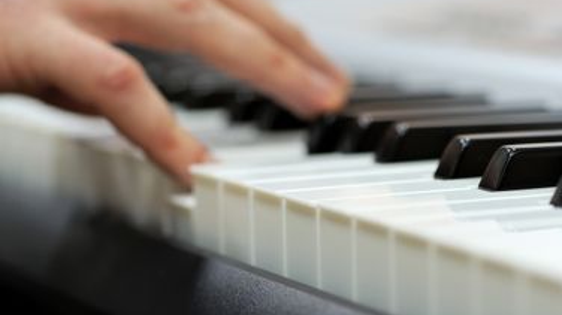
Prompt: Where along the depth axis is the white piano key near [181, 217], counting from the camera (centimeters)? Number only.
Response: 63.1

